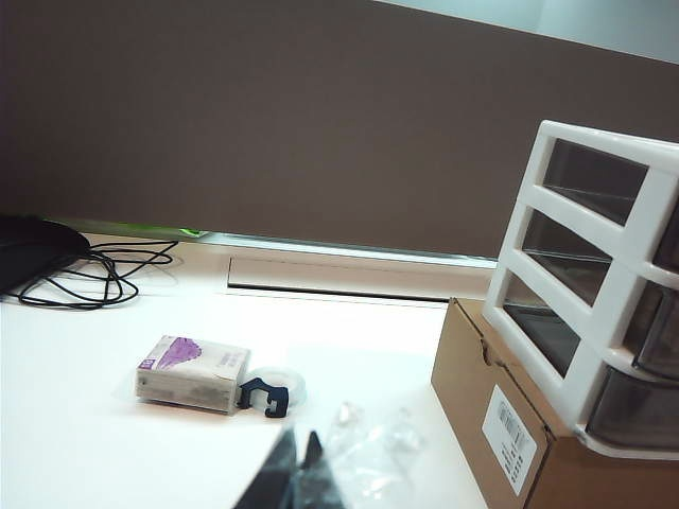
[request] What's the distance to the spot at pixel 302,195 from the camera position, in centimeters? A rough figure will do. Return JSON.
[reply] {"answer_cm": 64}
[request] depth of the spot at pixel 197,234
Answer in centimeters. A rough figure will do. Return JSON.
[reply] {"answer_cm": 66}
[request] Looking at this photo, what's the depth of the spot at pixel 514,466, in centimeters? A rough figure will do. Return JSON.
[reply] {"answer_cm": 30}
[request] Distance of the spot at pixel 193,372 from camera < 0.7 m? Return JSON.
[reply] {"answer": true}
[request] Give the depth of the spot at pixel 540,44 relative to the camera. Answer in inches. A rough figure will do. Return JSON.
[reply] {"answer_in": 24}
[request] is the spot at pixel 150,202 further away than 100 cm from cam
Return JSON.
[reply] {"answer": false}
